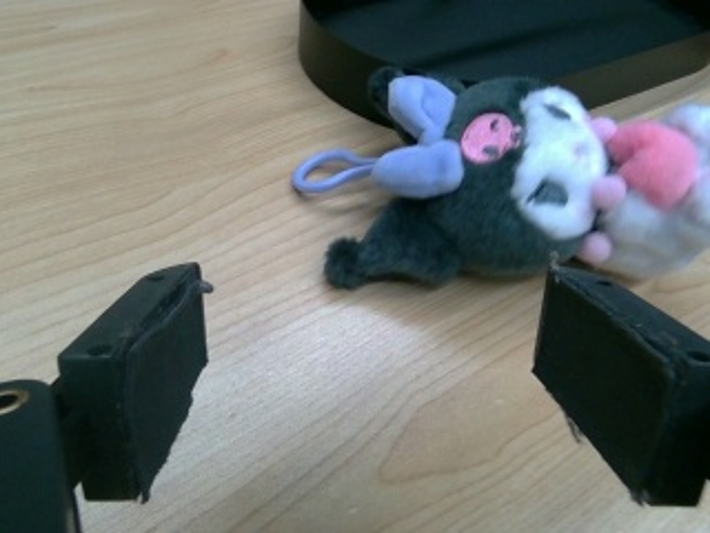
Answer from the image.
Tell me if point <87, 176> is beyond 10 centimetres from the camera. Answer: yes
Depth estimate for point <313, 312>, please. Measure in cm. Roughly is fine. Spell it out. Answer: sixteen centimetres
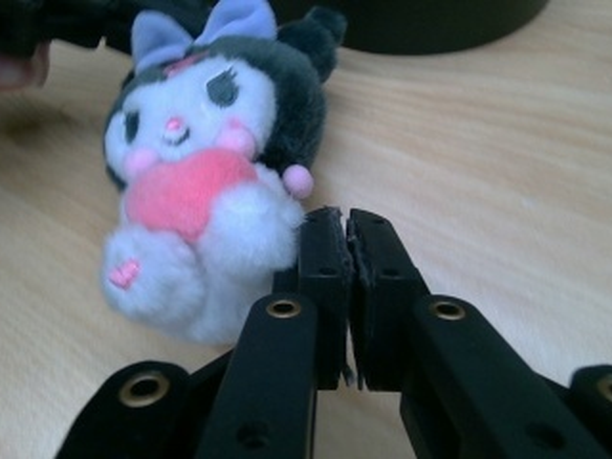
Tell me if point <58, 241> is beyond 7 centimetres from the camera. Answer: yes
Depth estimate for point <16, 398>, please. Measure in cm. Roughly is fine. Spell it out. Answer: twelve centimetres
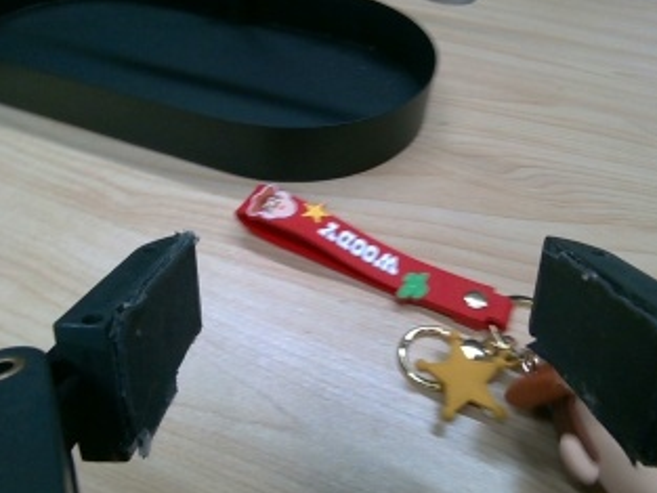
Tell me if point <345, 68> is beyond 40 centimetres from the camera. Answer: no
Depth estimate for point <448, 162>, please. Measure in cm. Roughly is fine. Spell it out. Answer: twenty-three centimetres
